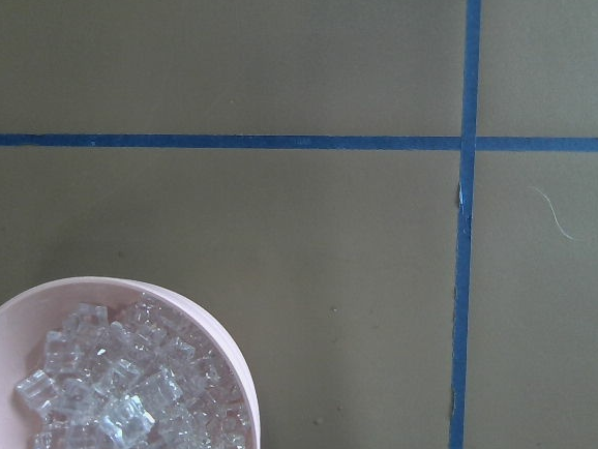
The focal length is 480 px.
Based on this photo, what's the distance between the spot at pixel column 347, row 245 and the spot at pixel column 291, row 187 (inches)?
About 2.4 in.
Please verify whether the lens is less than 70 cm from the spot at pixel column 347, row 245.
Yes.
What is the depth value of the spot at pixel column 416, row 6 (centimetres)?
About 35.0 cm.
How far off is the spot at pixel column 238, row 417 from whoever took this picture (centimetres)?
About 33.6 cm.
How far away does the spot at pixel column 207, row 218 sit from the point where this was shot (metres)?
About 0.377 m.
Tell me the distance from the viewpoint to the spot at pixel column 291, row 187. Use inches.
About 14.5 in.
